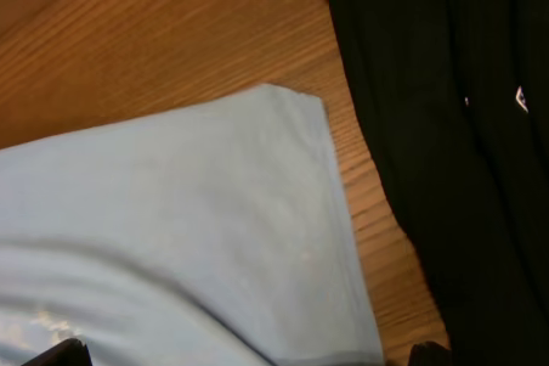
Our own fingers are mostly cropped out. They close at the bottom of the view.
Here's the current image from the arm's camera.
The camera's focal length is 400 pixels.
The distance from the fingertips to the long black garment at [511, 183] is 9 in.
